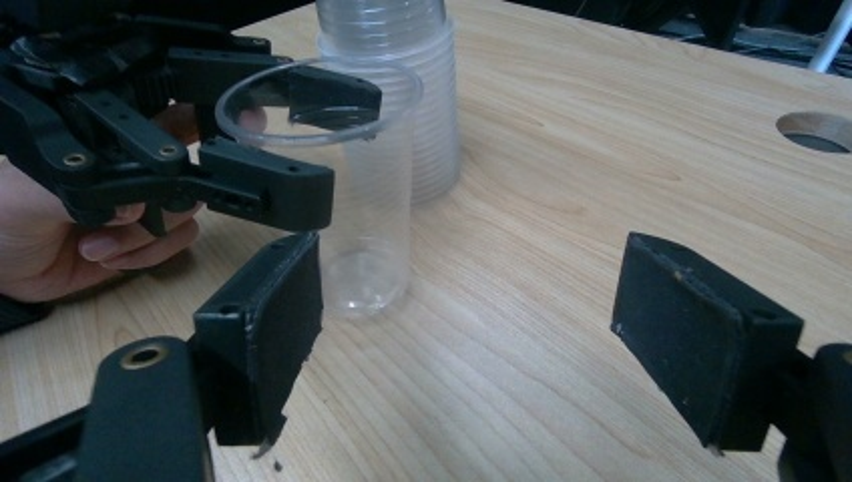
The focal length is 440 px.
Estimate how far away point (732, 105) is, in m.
0.30
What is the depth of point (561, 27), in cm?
43.5
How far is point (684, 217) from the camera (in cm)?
23.3
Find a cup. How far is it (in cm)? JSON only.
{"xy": [356, 145], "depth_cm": 14.6}
